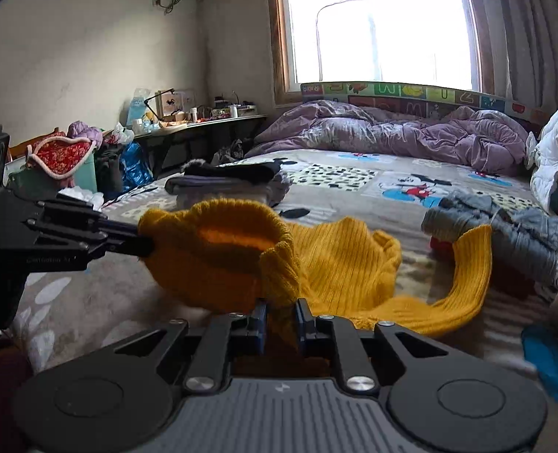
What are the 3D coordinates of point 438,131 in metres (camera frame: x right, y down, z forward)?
(0.861, -0.527, 1.240)

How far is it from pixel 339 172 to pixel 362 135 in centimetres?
57.5

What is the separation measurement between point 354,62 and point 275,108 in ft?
2.414

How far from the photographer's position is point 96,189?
1257 millimetres

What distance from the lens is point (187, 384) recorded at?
0.054 m

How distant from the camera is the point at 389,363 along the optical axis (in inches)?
2.69

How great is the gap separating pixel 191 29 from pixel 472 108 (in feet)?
7.869

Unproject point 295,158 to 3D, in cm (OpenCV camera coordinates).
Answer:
(7.4, -31.4, 123.8)

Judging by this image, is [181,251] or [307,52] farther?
[307,52]

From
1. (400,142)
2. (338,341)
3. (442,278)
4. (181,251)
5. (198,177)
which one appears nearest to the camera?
(338,341)

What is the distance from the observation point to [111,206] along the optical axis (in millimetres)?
786

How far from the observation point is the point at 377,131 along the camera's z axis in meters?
1.372

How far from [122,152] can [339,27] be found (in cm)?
169.0

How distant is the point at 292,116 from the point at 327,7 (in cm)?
97.3

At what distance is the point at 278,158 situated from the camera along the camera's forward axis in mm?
1261

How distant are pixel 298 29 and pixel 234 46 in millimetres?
600

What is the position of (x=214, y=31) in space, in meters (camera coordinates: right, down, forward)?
(-0.604, -1.842, 2.036)

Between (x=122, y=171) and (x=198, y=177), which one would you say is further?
(x=122, y=171)

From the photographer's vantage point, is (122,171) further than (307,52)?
No

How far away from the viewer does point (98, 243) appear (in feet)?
0.601

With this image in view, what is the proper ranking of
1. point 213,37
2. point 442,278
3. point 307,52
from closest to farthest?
point 442,278 → point 307,52 → point 213,37

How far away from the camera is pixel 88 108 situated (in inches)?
57.46

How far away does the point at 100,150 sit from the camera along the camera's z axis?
4.251 ft
